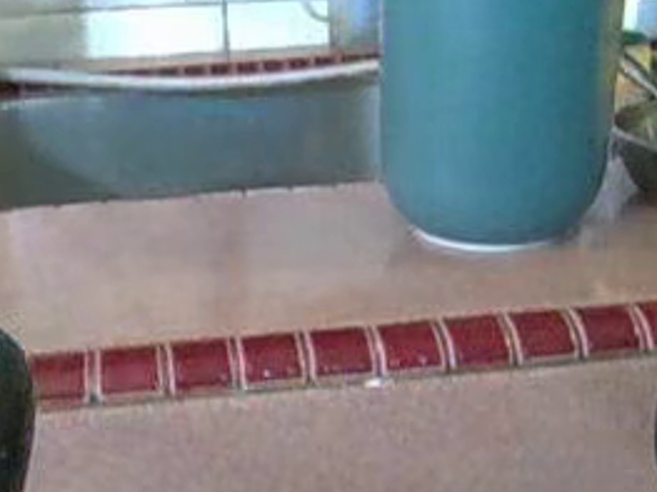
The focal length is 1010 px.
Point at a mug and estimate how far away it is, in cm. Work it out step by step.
Position in the image: (500, 36)
Edges: (380, 95), (612, 101)
Size in pixels = sqrt((612 - 380)^2 + (101 - 95)^2) = 232 px
Actual size ≈ 7.7 cm
Depth = focal length * actual size / size in pixels = 1010 * 7.7 / 232 = 33.5 cm
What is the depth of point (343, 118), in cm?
75.2
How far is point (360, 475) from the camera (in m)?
0.29
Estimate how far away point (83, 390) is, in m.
0.28
